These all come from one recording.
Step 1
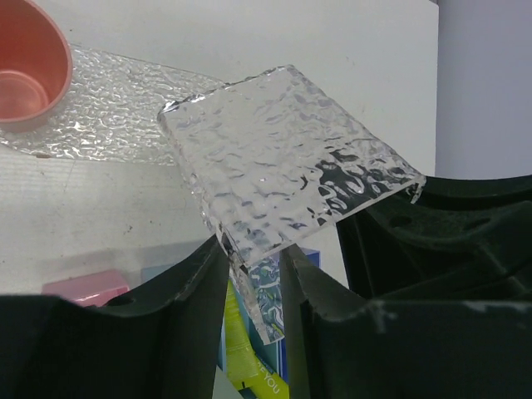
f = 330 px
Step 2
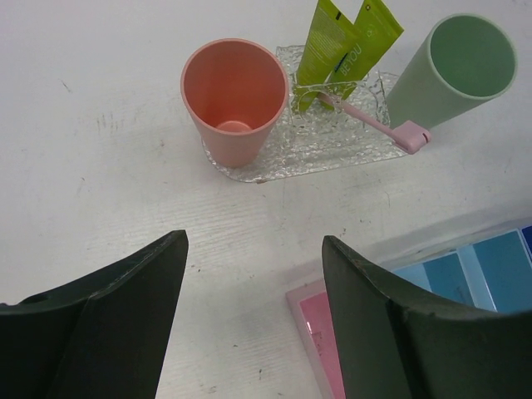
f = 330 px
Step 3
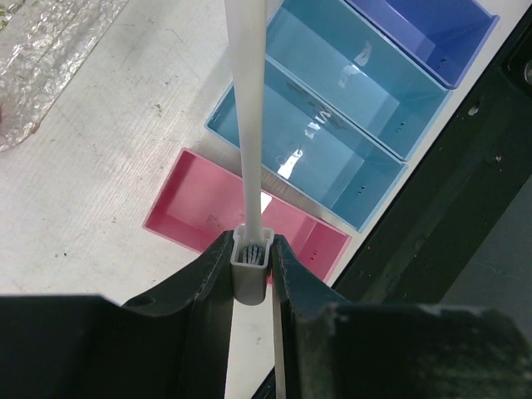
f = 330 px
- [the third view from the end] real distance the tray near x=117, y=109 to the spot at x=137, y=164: 6.5 cm.
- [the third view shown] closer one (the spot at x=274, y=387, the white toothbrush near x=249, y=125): The spot at x=274, y=387.
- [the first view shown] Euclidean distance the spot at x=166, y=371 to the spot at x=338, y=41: 57.7 cm.
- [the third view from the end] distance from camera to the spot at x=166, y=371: 6.2 cm.
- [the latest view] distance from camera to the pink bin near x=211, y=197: 33.8 cm.
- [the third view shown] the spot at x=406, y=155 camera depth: 29.4 cm.
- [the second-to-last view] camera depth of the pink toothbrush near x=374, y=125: 30.7 cm.
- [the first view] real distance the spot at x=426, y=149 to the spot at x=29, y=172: 68.3 cm.
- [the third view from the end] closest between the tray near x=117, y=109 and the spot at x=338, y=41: The tray near x=117, y=109.
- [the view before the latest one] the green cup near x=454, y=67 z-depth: 35.0 cm.
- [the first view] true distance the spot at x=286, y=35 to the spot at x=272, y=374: 46.7 cm.
